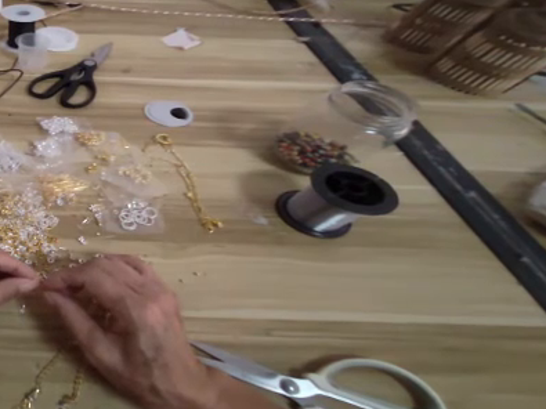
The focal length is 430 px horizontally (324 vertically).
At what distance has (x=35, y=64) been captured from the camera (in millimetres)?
494

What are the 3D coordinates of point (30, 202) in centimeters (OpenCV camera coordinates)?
(-20.0, 0.8, 37.1)

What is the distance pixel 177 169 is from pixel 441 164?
298mm

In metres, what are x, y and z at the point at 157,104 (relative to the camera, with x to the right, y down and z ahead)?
(-0.115, -0.157, 0.533)

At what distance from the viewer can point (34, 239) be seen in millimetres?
353

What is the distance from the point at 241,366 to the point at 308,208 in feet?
0.659

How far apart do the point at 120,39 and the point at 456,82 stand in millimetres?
455

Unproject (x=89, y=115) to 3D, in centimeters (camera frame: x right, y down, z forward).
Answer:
(-18.2, -13.0, 47.5)

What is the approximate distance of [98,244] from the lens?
1.260ft

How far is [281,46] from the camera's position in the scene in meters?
0.728

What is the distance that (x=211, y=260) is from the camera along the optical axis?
1.413ft

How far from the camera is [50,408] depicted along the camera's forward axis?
0.967ft

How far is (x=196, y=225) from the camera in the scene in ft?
1.464

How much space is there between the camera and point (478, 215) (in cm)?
61.1

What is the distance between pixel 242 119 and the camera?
1.891 feet
